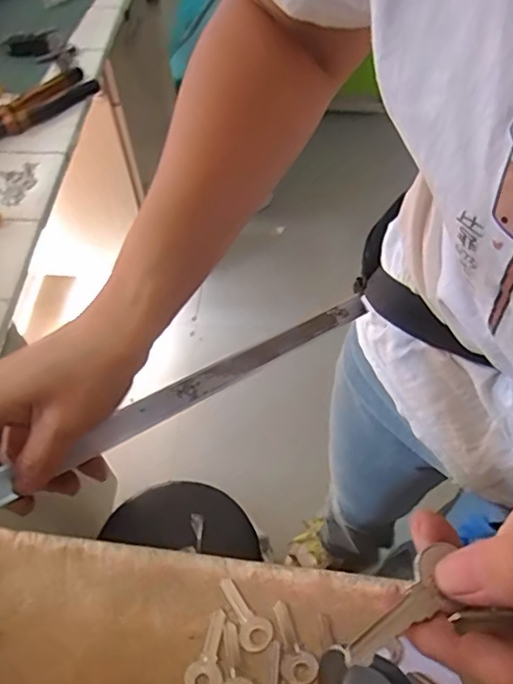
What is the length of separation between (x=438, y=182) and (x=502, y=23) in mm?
67

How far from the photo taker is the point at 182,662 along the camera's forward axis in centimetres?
29.9

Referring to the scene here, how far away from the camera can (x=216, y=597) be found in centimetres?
31.7

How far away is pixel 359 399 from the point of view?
533 mm

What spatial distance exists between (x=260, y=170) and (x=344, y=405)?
1.010 feet

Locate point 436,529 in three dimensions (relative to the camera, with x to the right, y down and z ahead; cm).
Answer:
(5.6, 5.8, 17.5)

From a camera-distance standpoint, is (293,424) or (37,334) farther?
(37,334)

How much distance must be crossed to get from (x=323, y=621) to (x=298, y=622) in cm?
1.4

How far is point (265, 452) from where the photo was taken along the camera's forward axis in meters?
1.127

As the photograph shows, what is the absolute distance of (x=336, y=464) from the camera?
66.7 centimetres

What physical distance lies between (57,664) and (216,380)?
0.180 m

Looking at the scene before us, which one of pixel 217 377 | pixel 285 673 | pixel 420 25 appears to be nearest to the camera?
pixel 420 25

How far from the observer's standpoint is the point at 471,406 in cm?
39.1

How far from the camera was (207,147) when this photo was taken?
0.313m

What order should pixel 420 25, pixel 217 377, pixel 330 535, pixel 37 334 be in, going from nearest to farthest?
pixel 420 25 → pixel 217 377 → pixel 330 535 → pixel 37 334

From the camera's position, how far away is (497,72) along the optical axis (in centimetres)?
21.0

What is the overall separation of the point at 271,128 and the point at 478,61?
13.6cm

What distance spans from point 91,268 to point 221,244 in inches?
50.07

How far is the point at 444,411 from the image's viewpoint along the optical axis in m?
0.412

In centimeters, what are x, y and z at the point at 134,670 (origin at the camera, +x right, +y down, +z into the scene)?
(-6.4, 17.3, 29.9)

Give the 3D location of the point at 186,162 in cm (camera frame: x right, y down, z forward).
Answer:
(-3.6, -9.3, 30.9)

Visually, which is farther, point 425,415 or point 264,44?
point 425,415

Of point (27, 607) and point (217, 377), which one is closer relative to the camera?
point (27, 607)
